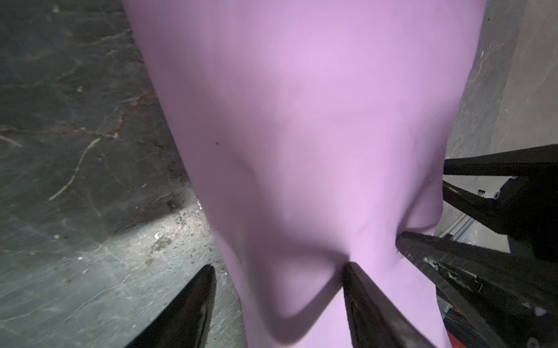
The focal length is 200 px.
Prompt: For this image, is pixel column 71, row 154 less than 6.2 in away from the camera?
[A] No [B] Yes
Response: B

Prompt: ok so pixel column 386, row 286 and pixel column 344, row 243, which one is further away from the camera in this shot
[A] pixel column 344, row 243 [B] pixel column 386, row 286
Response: B

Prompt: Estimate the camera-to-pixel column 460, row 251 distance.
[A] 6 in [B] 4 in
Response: B

